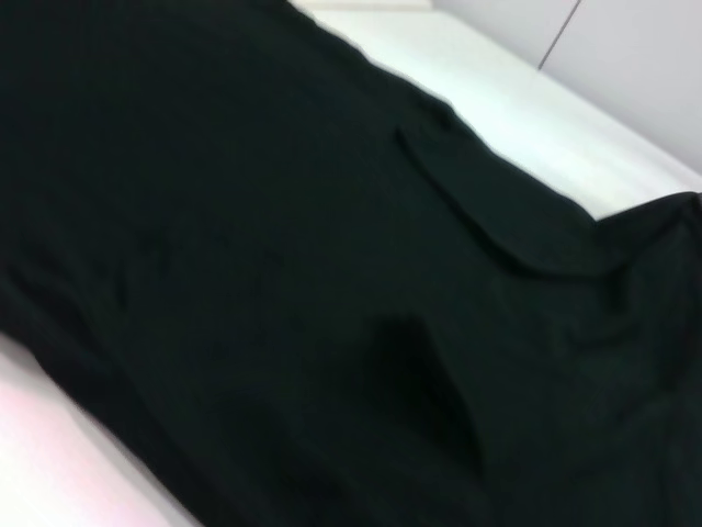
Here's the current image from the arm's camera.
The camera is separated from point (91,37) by 45.5 cm.
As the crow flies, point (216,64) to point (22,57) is 13.8 cm.
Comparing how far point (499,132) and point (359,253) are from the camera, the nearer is point (359,253).
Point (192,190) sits 37.3 cm from the camera.
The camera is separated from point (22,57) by 40.4 cm.
